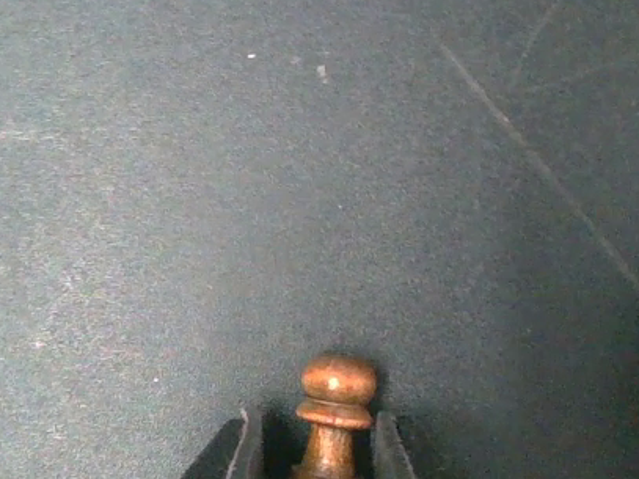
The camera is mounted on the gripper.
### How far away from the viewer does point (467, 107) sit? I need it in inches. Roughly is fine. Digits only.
4

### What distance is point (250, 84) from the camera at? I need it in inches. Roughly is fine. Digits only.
4

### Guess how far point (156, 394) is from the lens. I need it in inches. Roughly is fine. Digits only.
4

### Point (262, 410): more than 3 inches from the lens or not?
Yep

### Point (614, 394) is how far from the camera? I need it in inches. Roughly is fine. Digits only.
4

